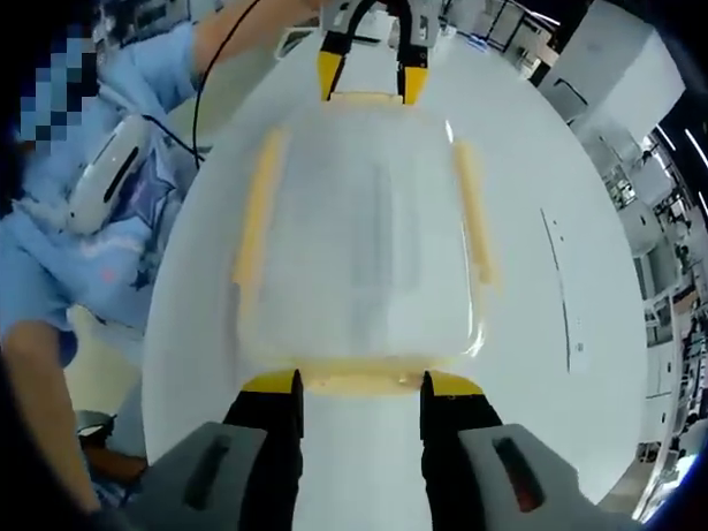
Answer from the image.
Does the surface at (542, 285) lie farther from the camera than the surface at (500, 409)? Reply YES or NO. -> YES
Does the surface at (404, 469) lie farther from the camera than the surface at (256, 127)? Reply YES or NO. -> NO
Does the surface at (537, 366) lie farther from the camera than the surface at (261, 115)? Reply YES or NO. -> NO
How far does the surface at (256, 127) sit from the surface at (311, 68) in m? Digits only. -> 0.260
